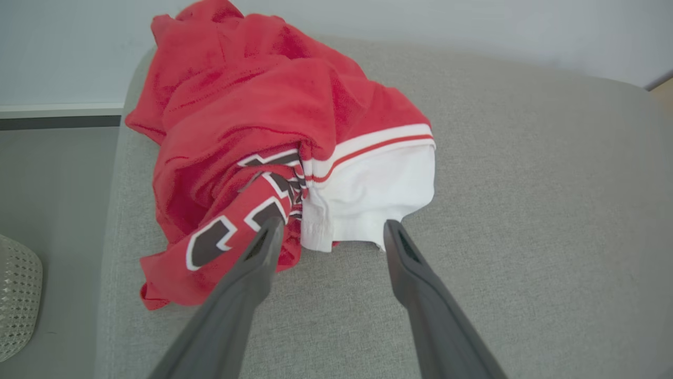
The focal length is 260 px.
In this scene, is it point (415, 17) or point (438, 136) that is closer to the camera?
point (438, 136)

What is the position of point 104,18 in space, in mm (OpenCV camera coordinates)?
(-334, -282, 354)

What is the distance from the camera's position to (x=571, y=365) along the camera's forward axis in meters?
0.19

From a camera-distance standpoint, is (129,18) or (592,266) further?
(129,18)

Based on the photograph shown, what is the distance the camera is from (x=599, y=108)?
13.27 inches

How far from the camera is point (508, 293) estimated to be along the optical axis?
205 mm

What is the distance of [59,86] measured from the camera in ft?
1.46

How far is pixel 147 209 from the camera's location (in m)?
0.19

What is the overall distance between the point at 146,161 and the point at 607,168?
0.48 meters

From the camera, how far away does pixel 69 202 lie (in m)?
0.50

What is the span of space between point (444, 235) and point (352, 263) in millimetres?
84

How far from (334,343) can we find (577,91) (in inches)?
18.54

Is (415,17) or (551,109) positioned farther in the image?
(415,17)

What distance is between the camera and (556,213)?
0.24 metres

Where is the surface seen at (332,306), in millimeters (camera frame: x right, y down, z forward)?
(0, 71, 187)

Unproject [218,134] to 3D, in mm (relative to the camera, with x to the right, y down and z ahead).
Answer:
(-54, -36, 120)

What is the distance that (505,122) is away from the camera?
28.5 cm

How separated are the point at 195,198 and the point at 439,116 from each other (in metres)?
0.25

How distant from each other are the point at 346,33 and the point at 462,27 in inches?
8.09

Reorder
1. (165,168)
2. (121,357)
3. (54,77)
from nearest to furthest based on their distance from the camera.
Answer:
(165,168) < (121,357) < (54,77)

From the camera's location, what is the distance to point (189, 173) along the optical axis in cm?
12.9

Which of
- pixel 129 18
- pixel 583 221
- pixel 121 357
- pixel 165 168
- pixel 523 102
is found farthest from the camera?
pixel 129 18

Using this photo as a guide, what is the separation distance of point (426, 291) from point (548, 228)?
0.24 m
